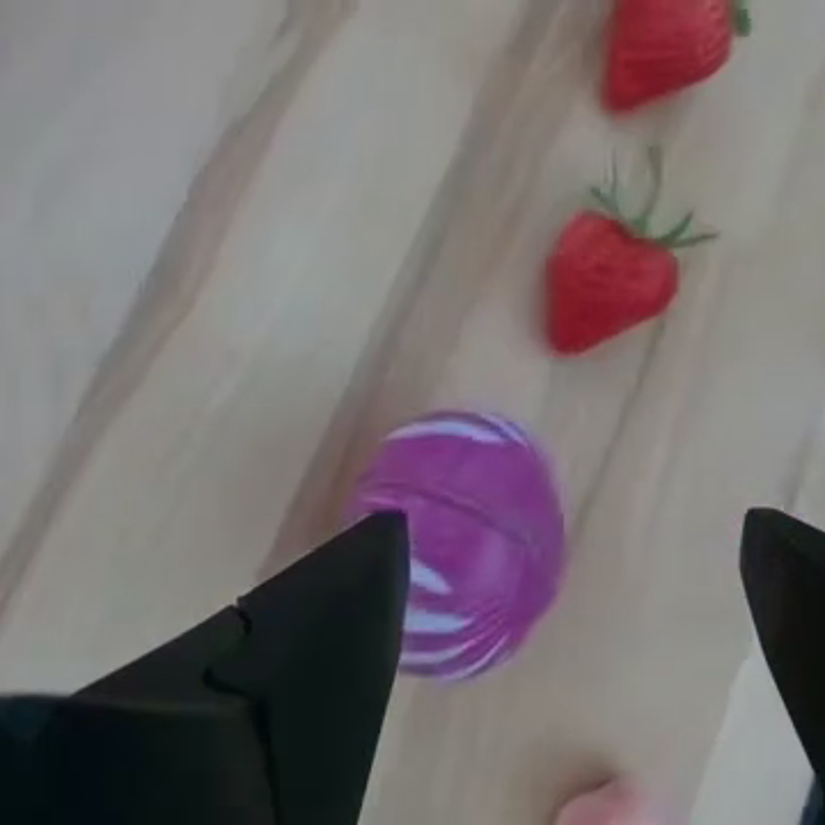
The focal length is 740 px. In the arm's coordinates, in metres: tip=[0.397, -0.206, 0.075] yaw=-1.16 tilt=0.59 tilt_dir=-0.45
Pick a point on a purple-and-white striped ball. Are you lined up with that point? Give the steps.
Purple-and-white striped ball: pixel (459, 468)
Spot straight below the gripper: (478, 522)
Offset right in the picture ≈ -0.002 m
Offset up in the picture ≈ 0.010 m
Picture right, in the arm's axes = (cos(yaw), sin(yaw)) = (cos(-1.16), sin(-1.16)) = (0.399, -0.917)
Picture up, in the arm's axes = (-sin(yaw), cos(yaw)) = (0.917, 0.399)
Move = offset right * picture right + offset up * picture up = -0.002 * (0.399, -0.917) + 0.010 * (0.917, 0.399) = (0.008, 0.006) m
Goal = tip + move = (0.397, -0.206) + (0.008, 0.006) = (0.405, -0.200) m
Length of the move = sqrt(0.008^2 + 0.006^2) = 0.010 m
Lined up (within 0.02 m)? 0.010 < 0.02, so yes
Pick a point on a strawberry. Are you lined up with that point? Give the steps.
Strawberry: pixel (670, 49)
Spot straight below the gripper: (478, 522)
Offset right in the picture ≈ 0.058 m
Offset up in the picture ≈ 0.112 m
Picture right, in the arm's axes = (cos(yaw), sin(yaw)) = (cos(-1.16), sin(-1.16)) = (0.399, -0.917)
Picture up, in the arm's axes = (-sin(yaw), cos(yaw)) = (0.917, 0.399)
Move = offset right * picture right + offset up * picture up = 0.058 * (0.399, -0.917) + 0.112 * (0.917, 0.399) = (0.126, -0.008) m
Goal = tip + move = (0.397, -0.206) + (0.126, -0.008) = (0.523, -0.214) m
Length of the move = sqrt(0.126^2 + (-0.008)^2) = 0.126 m
Lined up (within 0.02 m)? 0.126 >= 0.02, so no
